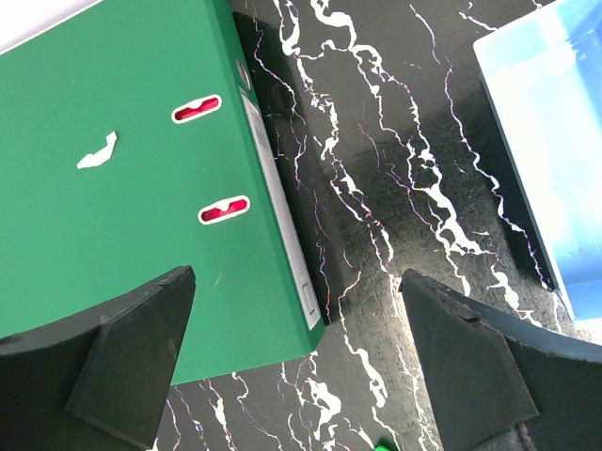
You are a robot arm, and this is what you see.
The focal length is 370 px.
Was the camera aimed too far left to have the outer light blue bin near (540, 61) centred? yes
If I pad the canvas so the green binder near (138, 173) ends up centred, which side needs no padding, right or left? right
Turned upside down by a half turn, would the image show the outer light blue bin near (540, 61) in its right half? no
